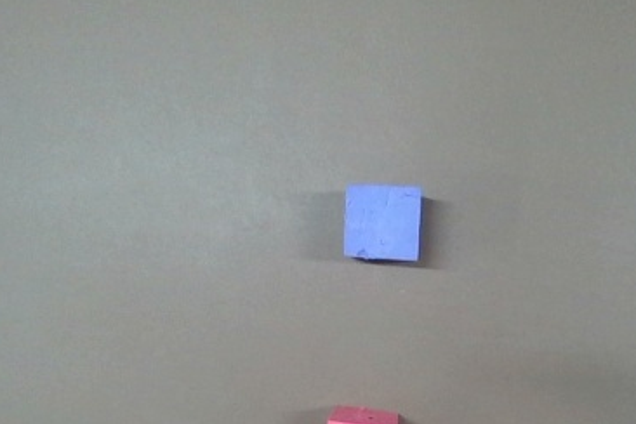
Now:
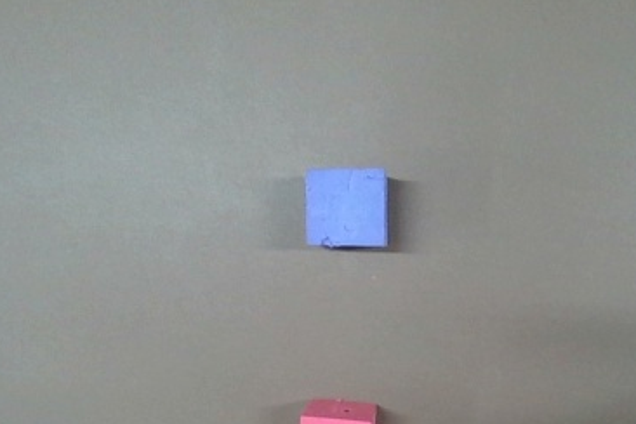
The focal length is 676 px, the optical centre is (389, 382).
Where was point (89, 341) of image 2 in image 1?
[121, 340]
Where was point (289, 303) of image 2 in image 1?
[319, 312]
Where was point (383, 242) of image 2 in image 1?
[415, 257]
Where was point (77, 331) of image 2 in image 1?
[110, 329]
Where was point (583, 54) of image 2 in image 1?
[611, 90]
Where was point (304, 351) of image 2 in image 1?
[331, 359]
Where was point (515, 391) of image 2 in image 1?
[533, 407]
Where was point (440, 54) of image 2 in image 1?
[477, 83]
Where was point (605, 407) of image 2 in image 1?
out of view
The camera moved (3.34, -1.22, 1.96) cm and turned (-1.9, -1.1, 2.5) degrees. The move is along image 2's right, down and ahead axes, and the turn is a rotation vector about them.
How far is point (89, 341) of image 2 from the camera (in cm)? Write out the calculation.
In image 1: (121, 340)
Lens distortion: small
With the camera's turn undone = (121, 340) rotated by (1.9, 1.1, -2.5) degrees = (133, 329)
Disparity in x = 133 - 89 = 44 px
Pixels from centre = 133 - 389 = -256 px
Depth = (focal length × move right - pixels from centre × move ahead) / disparity = (676 × 3.34 - (-256) × 1.96) / 44 = (2257.84 - (-501.76)) / 44 = 2759.6 / 44 = 62.7 cm
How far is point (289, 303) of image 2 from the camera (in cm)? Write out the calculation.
In image 1: (319, 312)
Lens distortion: small
With the camera's turn undone = (319, 312) rotated by (1.9, 1.1, -2.5) degrees = (328, 292)
Disparity in x = 328 - 289 = 39 px
Pixels from centre = 328 - 389 = -61 px
Depth = (focal length × move right - pixels from centre × move ahead) / disparity = (676 × 3.34 - (-61) × 1.96) / 39 = (2257.84 - (-119.56)) / 39 = 2377.4 / 39 = 61.0 cm
